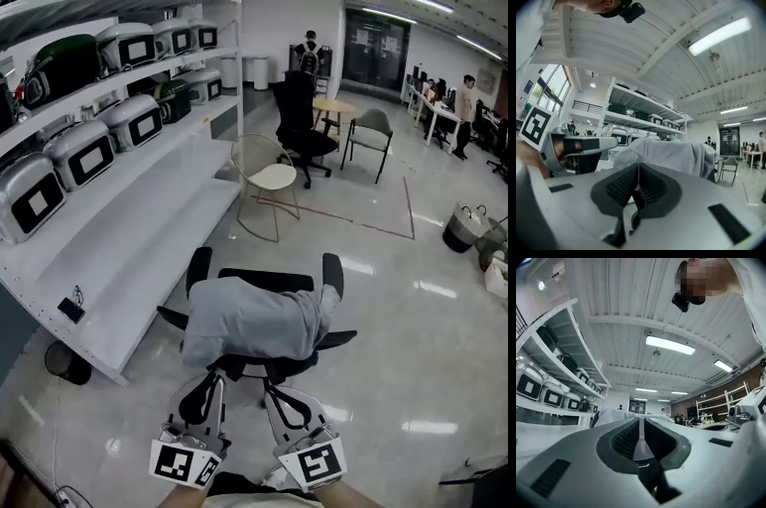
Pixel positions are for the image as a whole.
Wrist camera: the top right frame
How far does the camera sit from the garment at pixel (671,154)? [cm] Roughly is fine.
About 17 centimetres
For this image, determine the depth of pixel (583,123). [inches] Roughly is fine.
About 283 inches
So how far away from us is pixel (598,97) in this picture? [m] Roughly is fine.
About 5.98 metres
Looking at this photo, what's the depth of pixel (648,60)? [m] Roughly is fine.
About 1.33 metres
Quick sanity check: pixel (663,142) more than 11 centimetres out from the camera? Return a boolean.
True
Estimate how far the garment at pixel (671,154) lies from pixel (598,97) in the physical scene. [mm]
About 7524 millimetres
